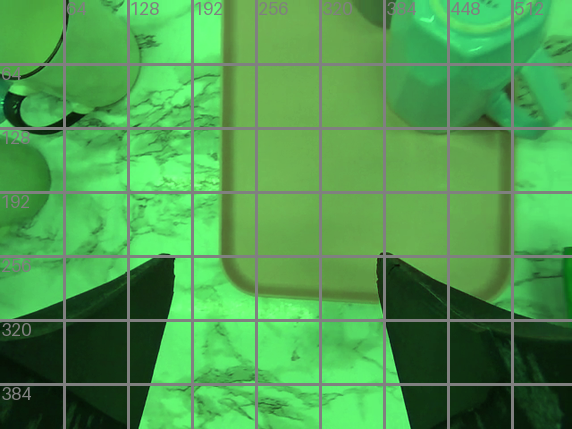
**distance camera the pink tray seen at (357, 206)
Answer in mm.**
278

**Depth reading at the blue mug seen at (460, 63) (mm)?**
164

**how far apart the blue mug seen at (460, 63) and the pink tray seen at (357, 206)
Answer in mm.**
133

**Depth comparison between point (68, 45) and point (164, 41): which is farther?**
point (164, 41)

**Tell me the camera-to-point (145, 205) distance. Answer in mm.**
322

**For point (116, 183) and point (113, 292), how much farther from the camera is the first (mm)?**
228

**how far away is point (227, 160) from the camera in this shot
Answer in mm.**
297

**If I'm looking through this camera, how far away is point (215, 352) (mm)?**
309

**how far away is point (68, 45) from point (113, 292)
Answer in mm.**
226

